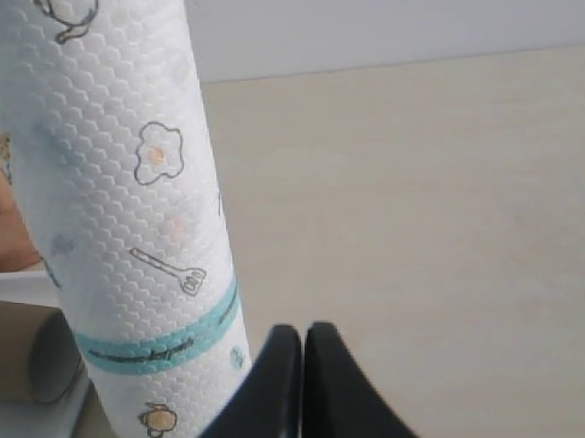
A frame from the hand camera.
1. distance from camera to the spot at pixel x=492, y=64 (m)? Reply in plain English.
In this image, the depth of the spot at pixel x=492, y=64 is roughly 0.607 m.
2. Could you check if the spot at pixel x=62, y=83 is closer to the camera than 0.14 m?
No.
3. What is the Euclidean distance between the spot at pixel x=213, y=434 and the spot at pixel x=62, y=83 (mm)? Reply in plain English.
The estimated distance from the spot at pixel x=62, y=83 to the spot at pixel x=213, y=434 is 148 mm.
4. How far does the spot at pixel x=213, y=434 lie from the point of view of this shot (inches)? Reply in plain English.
The camera sees the spot at pixel x=213, y=434 at a depth of 3.1 in.
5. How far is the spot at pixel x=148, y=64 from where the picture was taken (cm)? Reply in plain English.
In this image, the depth of the spot at pixel x=148, y=64 is roughly 20.0 cm.
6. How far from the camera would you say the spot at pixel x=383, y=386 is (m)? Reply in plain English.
The spot at pixel x=383, y=386 appears at a camera distance of 0.313 m.
